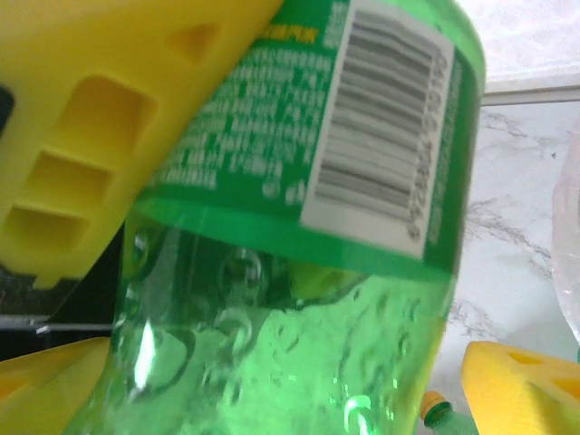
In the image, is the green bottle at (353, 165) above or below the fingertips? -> Above.
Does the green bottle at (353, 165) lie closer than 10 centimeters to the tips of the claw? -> Yes.
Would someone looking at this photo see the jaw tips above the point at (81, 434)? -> Yes.
